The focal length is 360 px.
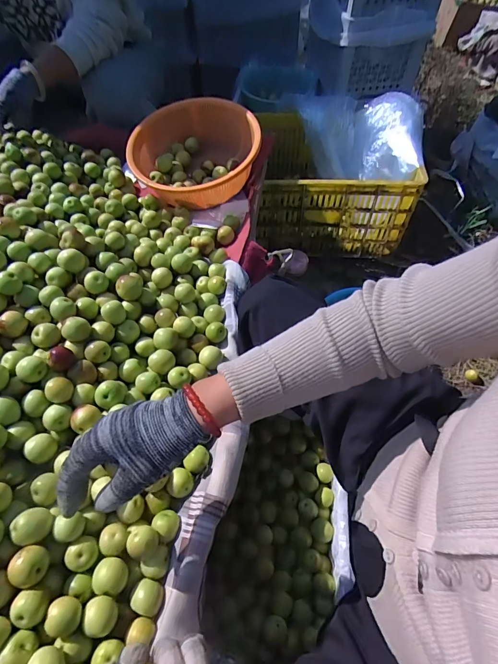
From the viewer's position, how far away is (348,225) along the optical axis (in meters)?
1.10

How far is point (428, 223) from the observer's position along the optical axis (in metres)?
1.18

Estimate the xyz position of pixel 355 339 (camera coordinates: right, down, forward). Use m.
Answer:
(0.099, 0.007, 0.334)

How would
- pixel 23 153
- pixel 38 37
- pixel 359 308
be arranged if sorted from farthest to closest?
pixel 38 37
pixel 23 153
pixel 359 308

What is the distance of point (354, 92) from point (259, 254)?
3.436 ft

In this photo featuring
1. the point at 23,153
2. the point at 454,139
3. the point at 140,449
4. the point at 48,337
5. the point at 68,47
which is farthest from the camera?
the point at 454,139

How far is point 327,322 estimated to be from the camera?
342mm

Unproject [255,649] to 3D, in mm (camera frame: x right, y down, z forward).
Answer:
(9, 453, 515)

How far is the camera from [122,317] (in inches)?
21.27

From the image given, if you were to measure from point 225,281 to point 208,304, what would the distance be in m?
0.05

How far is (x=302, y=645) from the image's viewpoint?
0.51m

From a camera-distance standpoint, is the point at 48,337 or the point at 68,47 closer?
the point at 48,337

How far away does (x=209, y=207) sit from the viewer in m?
0.77

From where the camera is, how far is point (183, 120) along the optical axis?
0.83 metres

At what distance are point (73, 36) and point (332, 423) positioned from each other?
3.386 feet

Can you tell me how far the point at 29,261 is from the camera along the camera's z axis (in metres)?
0.55

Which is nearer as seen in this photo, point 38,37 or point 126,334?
point 126,334

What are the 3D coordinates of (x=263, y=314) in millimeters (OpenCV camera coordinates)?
(21, -26, 540)

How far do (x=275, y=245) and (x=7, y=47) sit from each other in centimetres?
96.1

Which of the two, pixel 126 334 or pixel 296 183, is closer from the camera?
pixel 126 334

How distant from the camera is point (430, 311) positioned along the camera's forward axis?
0.31 metres

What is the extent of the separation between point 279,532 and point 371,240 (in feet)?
2.93

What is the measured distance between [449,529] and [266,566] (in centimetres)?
43.2
